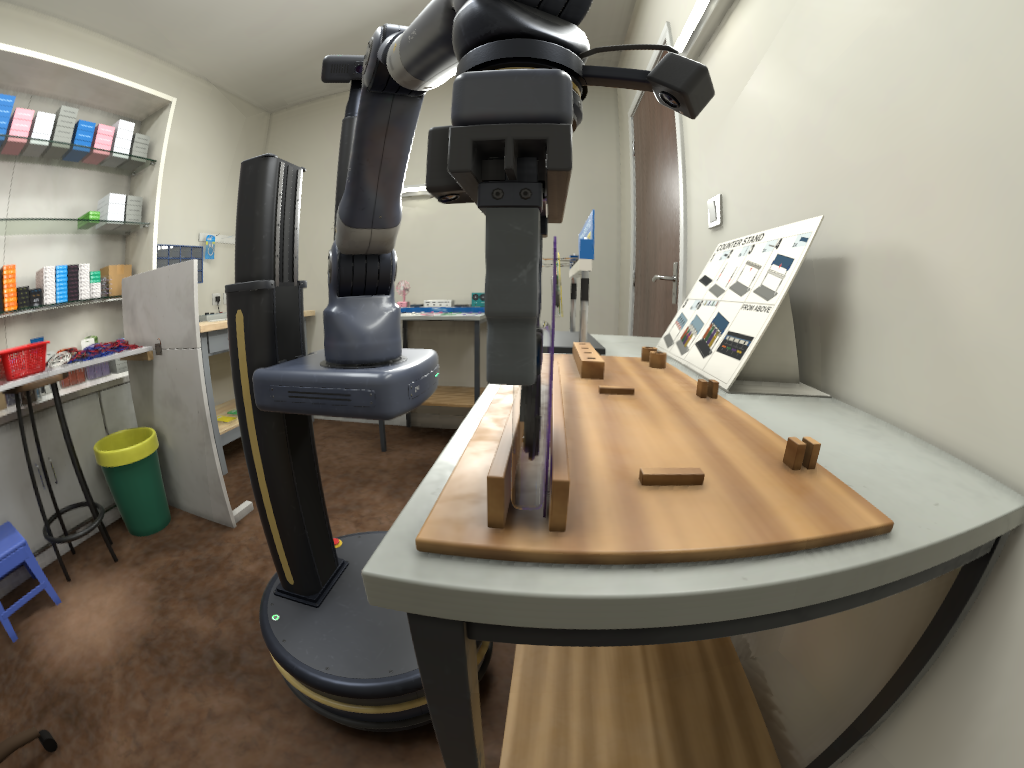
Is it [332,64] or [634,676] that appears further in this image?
[332,64]

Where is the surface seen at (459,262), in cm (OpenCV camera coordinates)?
(-34.6, -80.2, 250.1)

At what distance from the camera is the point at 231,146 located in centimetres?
203.0

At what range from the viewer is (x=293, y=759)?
1.608 ft

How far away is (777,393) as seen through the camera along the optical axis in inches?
18.36

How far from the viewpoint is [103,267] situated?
1.219 meters

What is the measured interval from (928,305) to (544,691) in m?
0.779

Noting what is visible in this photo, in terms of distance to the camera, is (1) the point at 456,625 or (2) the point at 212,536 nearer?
(1) the point at 456,625

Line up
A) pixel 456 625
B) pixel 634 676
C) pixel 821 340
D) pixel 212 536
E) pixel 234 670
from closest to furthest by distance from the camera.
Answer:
pixel 456 625, pixel 821 340, pixel 634 676, pixel 234 670, pixel 212 536

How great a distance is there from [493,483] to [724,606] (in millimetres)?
121

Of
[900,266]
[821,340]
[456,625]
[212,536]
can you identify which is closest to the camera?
[456,625]

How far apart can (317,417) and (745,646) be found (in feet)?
9.997

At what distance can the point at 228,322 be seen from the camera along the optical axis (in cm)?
60.9

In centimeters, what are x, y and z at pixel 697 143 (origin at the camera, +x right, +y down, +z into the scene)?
(56.6, -73.4, 95.5)

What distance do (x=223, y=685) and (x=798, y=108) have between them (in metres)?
1.826

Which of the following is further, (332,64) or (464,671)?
(332,64)

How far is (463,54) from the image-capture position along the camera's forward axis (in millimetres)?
152

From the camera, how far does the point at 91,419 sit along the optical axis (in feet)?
3.439

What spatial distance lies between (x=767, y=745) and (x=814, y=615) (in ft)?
1.710

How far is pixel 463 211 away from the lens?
7.943 feet

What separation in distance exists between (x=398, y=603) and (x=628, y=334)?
2.083m

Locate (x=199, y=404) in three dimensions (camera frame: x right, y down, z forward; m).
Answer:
(-1.234, 0.081, 1.214)

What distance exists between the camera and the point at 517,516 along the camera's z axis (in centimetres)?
18.8
